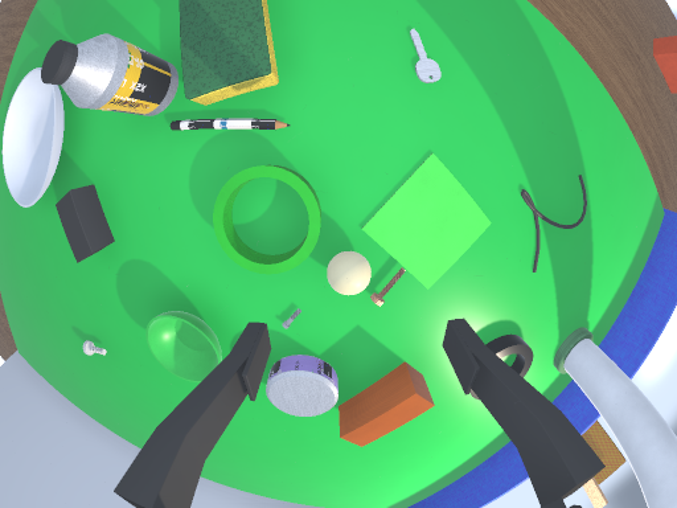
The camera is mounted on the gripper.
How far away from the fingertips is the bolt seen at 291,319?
Distance is 0.142 m.

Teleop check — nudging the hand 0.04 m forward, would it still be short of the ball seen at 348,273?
Yep

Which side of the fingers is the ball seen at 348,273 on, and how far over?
Maybe 0.004 m left.

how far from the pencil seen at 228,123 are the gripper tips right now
Distance is 0.201 m.

